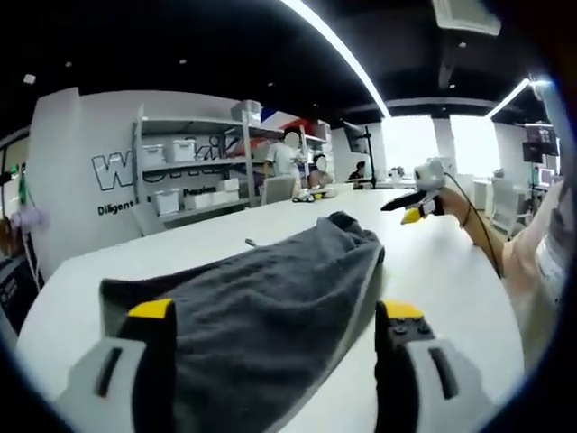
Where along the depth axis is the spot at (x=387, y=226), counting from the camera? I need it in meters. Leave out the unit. 0.533
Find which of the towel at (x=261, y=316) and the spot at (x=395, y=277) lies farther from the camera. spot at (x=395, y=277)
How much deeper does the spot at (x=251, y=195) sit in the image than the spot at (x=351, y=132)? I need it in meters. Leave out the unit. 0.756
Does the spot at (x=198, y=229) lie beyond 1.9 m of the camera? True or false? False.
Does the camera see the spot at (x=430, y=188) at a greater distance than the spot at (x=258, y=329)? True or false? True.
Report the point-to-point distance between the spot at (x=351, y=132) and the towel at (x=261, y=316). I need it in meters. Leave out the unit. 2.117
